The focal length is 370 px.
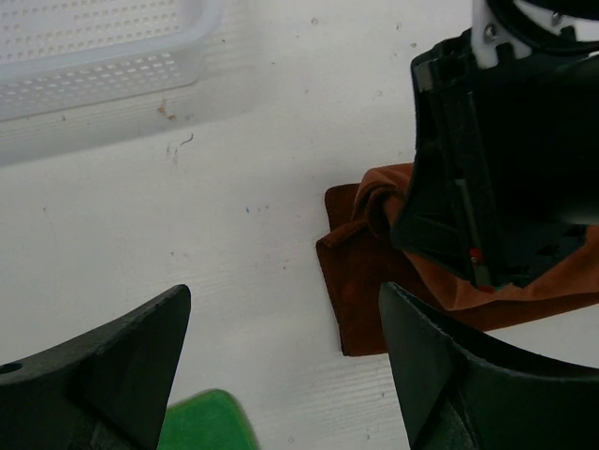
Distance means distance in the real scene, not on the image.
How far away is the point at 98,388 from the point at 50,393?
1.6cm

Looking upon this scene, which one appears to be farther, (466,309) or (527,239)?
(466,309)

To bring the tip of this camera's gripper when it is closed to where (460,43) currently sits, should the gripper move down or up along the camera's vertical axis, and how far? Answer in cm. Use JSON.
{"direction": "up", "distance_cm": 8.8}

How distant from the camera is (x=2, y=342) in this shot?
0.999 ft

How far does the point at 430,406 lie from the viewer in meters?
0.09

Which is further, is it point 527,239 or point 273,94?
point 273,94

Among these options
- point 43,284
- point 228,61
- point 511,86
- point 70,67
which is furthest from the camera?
point 228,61

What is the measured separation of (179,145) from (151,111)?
0.152 feet

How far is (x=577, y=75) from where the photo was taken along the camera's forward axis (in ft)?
0.36

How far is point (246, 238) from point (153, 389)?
0.749 ft

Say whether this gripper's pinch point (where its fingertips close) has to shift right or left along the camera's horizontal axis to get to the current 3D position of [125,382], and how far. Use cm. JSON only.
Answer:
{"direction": "left", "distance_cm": 3.7}

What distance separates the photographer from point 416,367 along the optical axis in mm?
104

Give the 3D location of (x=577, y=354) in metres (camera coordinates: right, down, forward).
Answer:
(0.250, 0.116, 0.331)

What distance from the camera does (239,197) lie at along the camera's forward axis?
1.119 ft

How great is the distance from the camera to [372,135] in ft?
1.19

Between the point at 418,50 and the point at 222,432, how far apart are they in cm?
41.2

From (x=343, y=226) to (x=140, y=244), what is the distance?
18.4 centimetres

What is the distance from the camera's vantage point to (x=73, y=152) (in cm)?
34.0

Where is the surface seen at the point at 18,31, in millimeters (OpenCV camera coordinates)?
(-286, -195, 360)

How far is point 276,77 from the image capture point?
368 mm

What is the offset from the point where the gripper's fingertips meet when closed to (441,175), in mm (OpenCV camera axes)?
(71, -49, 21)

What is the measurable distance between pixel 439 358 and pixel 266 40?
37.3 centimetres

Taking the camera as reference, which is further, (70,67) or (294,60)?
(294,60)

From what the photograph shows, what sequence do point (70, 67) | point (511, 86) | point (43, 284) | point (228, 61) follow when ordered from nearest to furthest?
point (511, 86), point (70, 67), point (43, 284), point (228, 61)

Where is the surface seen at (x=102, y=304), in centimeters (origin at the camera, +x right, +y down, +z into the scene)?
(-17.7, 6.6, 31.5)

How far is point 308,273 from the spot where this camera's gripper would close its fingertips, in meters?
0.18

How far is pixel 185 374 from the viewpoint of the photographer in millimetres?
308
